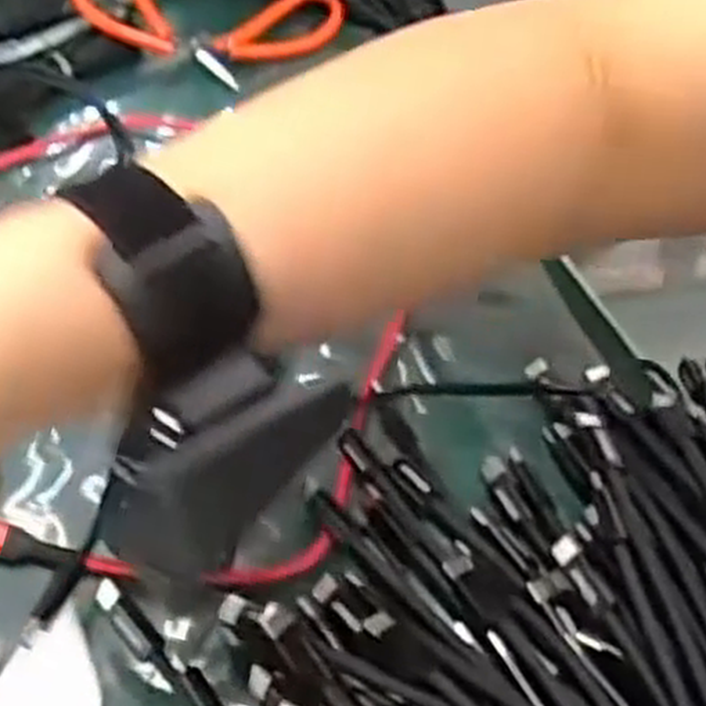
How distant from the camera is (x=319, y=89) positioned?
27.9cm

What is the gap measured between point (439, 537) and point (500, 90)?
14.0 centimetres

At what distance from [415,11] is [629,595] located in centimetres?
36.1

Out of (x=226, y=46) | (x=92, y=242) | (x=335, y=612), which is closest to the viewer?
(x=92, y=242)

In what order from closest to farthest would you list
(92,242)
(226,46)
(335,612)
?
(92,242) < (335,612) < (226,46)

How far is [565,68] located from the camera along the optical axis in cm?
28.8

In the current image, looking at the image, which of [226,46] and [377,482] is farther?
[226,46]

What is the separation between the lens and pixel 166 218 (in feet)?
0.771

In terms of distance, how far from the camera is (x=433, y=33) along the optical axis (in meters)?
0.300

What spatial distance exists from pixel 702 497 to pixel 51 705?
7.77 inches

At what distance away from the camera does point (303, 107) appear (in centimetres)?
27.8

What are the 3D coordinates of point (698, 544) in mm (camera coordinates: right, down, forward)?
(96, 53, 313)

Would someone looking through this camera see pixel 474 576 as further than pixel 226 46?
No

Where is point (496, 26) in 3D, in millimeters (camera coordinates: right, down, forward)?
(42, -96, 308)

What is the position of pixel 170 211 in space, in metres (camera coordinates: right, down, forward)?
(-0.042, -0.033, 0.236)

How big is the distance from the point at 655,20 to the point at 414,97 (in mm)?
69

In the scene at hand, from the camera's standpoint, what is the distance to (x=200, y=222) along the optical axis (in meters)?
0.236

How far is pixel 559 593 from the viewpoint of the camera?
31.6cm

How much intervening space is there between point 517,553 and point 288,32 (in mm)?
319

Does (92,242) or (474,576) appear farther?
(474,576)

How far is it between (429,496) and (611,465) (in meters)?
0.056

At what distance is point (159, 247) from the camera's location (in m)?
0.229

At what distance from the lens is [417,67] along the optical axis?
29.0cm
